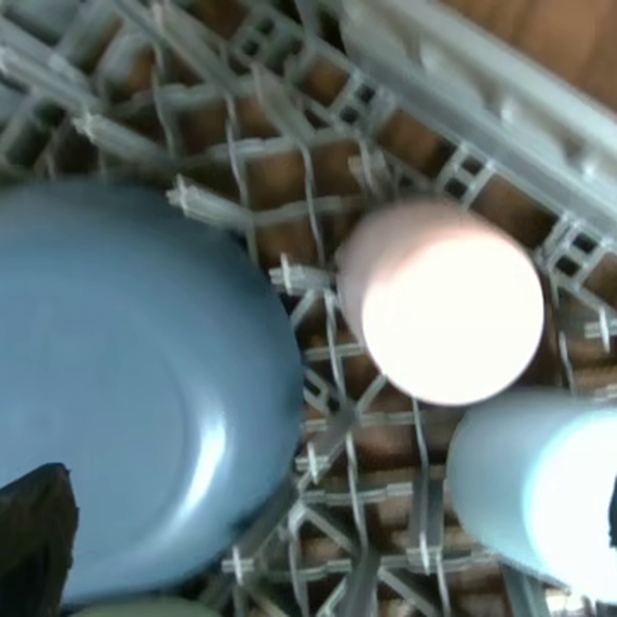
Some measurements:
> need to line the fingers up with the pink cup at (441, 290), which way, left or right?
To grasp the pink cup at (441, 290), the jaws have to slide right.
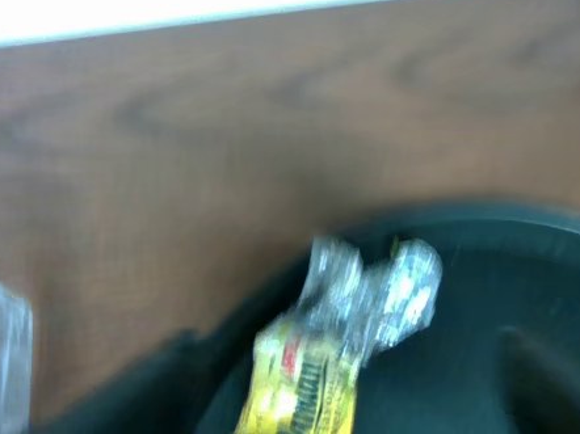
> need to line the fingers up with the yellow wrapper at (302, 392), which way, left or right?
To grasp the yellow wrapper at (302, 392), the jaws have to slide left.
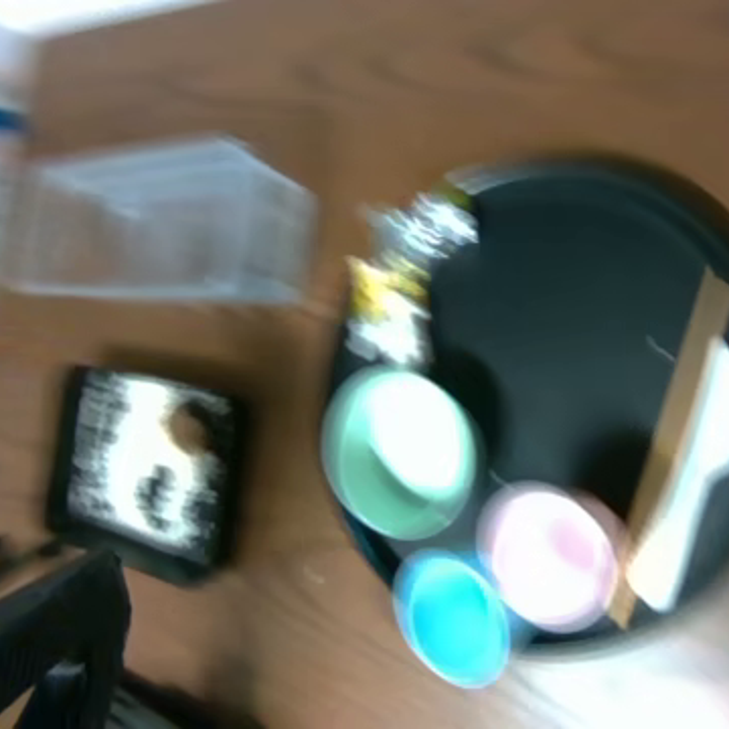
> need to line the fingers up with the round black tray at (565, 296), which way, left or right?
To grasp the round black tray at (565, 296), the jaws have to slide right.
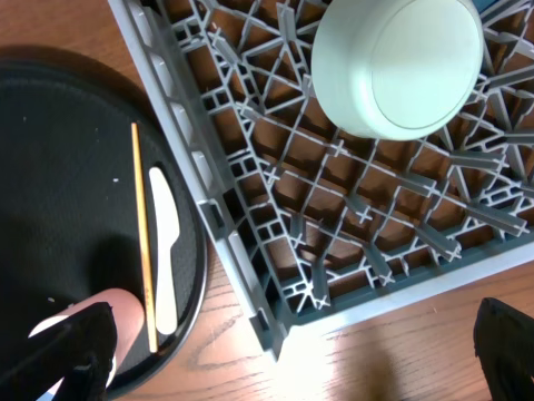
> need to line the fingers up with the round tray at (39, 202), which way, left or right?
To grasp the round tray at (39, 202), the jaws have to slide left.
